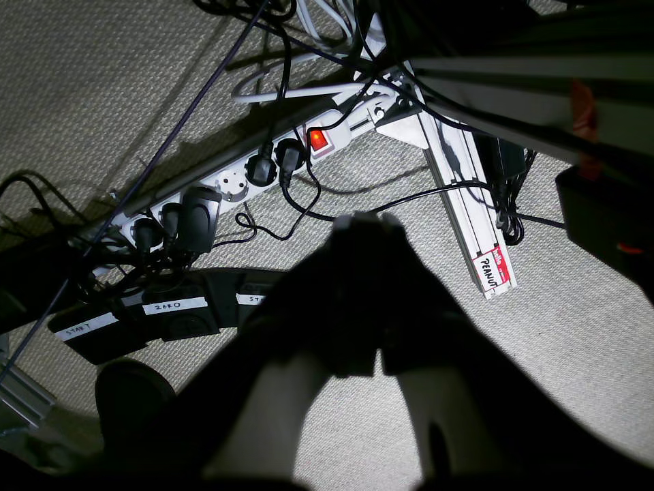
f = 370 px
<question>Need the closer of the spot at pixel x=133, y=42 and the spot at pixel x=515, y=85 to the camera. Answer in a sentence.</question>
<answer>Comparing how far the spot at pixel x=133, y=42 and the spot at pixel x=515, y=85 are from the camera, the nearer is the spot at pixel x=515, y=85.</answer>
<question>Depth to the spot at pixel x=180, y=243, please. Give it in inches. Roughly is fine. Answer in a sentence.</question>
<answer>The distance from the camera to the spot at pixel x=180, y=243 is 19 in.</answer>
<question>Depth of the spot at pixel x=525, y=164 from the viewer? Give it in inches. Roughly is fine. Answer in a sentence.</question>
<answer>Judging by eye, the spot at pixel x=525, y=164 is 21 in from the camera.</answer>
<question>Estimate how far the spot at pixel x=515, y=85 lies from the power strip seen at x=247, y=179 in the physical scene. Give it in inches. Roughly is fine. Answer in a sentence.</question>
<answer>The direct distance between the power strip seen at x=247, y=179 and the spot at pixel x=515, y=85 works out to 13 in.</answer>
